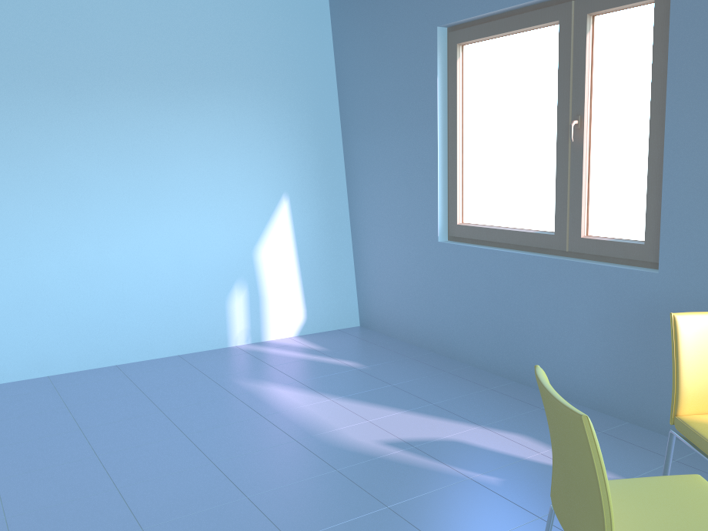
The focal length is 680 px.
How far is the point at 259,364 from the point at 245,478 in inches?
59.2

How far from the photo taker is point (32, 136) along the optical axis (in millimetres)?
3893

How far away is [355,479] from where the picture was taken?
266cm

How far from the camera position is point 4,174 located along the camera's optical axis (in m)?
3.81

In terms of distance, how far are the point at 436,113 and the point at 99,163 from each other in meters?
2.04

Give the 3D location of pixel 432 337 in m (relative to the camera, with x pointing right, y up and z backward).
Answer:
(0.49, -0.46, -4.33)

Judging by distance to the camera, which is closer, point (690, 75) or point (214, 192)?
point (690, 75)

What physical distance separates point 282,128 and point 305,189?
45 cm

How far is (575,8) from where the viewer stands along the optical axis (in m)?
3.23

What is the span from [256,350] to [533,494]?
7.76ft

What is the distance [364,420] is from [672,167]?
1.76m

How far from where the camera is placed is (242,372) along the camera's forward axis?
4.03 metres

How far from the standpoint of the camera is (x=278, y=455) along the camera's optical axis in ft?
9.49

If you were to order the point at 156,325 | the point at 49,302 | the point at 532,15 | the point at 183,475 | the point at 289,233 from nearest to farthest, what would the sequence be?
the point at 183,475
the point at 532,15
the point at 49,302
the point at 156,325
the point at 289,233

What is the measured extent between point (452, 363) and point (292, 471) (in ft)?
5.31

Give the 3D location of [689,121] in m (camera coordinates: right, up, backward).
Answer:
(1.35, 0.58, -2.76)

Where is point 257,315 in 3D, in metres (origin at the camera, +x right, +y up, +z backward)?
(-0.66, -0.34, -4.64)

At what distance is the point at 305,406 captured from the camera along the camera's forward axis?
3.44 m

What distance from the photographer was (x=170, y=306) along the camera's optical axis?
14.2 feet

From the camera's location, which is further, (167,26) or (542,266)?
(167,26)

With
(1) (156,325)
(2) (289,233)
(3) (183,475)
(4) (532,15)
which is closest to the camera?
(3) (183,475)

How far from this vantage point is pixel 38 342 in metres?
3.98
